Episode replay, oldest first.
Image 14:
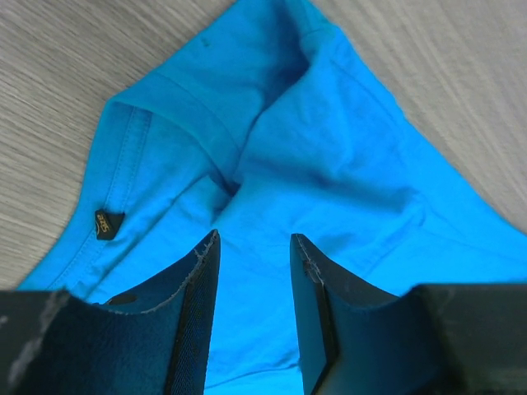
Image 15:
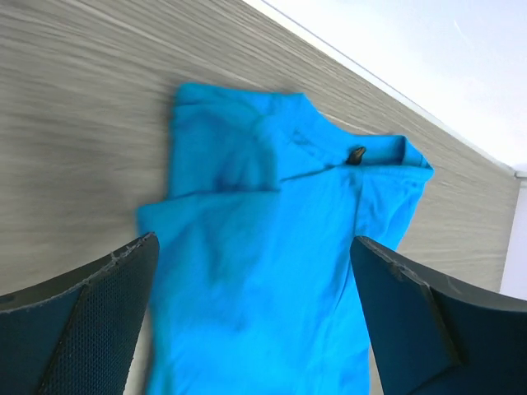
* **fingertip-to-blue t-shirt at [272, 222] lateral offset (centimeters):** 0.9 to the right
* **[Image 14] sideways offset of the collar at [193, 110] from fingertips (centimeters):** 3.2 to the left
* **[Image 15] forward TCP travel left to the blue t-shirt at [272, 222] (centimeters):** 3.8
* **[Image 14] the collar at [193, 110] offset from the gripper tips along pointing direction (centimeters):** 5.7
